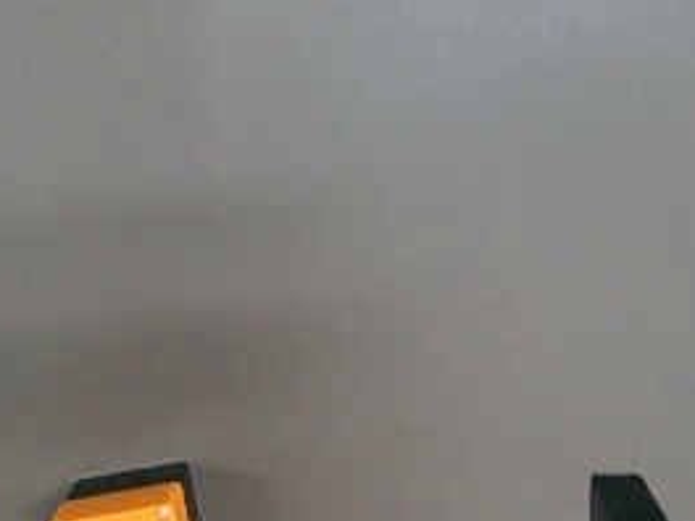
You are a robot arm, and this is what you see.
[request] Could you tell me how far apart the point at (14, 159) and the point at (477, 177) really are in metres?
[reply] Approximately 0.278 metres
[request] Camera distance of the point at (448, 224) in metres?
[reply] Approximately 0.617 metres
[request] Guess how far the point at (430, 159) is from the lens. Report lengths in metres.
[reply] Approximately 0.609 metres
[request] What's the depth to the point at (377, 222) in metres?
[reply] Approximately 0.616 metres
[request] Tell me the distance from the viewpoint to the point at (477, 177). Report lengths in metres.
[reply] Approximately 0.611 metres
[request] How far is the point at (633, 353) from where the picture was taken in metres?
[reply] Approximately 0.632 metres
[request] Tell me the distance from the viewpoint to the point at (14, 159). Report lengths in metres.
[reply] Approximately 0.609 metres
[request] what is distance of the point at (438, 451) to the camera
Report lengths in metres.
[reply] Approximately 0.645 metres
